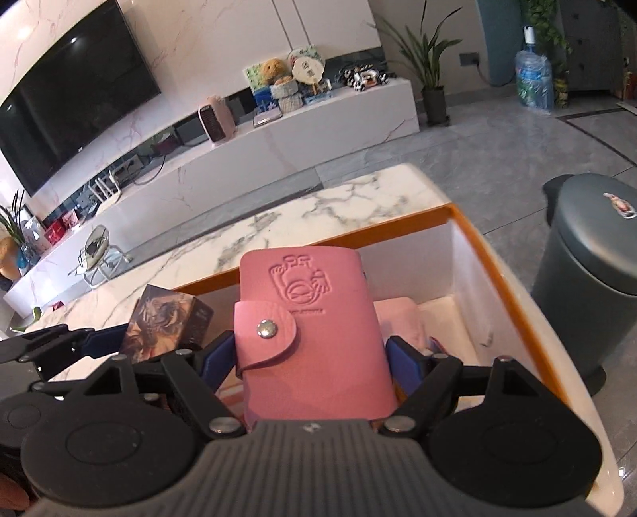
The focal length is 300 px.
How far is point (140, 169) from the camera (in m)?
1.496
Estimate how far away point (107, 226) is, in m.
1.427
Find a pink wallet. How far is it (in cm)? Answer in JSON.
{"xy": [310, 352], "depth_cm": 12.4}
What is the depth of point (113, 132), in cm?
131.3
